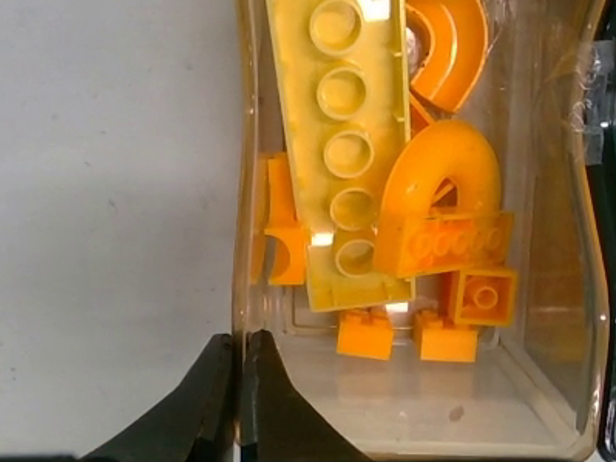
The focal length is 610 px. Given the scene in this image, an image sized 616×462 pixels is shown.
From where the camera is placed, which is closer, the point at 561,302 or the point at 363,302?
the point at 363,302

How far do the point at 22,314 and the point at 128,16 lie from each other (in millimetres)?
103

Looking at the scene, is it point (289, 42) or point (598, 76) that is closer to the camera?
point (289, 42)

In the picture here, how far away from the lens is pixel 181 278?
0.196 meters

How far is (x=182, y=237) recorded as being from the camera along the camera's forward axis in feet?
0.637

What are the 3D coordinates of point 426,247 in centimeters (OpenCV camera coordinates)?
(3.0, 0.5, 15.9)

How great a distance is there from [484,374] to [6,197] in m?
0.164

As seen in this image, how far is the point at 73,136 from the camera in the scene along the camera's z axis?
0.191 meters

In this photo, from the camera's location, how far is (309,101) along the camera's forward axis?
149mm

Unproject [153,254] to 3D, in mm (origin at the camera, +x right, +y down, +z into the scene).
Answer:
(-50, 8, 195)

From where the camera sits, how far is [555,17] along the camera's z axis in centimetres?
17.9

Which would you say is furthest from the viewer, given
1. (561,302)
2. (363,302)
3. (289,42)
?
(561,302)

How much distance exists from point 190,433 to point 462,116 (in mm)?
134

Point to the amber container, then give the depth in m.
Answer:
(433, 425), 0.194 m

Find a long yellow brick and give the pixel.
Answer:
[343,124]

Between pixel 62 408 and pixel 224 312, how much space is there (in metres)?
0.068

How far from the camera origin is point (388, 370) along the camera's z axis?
0.194 metres

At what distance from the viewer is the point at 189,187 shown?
19.2 centimetres

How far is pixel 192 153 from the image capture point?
19.1 cm
